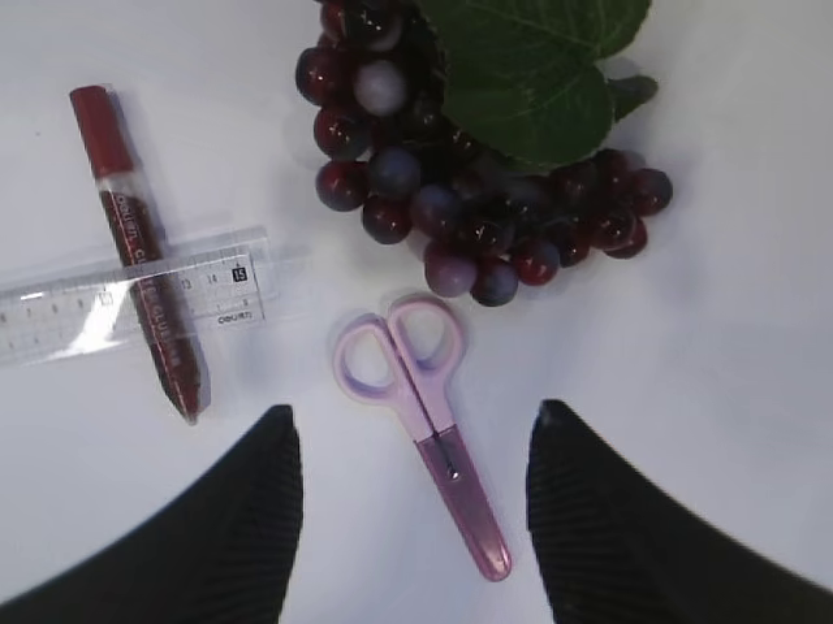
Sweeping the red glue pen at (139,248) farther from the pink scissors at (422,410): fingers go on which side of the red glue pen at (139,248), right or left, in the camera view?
Right
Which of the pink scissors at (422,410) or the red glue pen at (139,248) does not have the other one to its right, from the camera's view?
The pink scissors
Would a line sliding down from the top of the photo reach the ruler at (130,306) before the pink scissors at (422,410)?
Yes
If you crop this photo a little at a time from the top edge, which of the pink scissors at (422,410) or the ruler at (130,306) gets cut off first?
The ruler
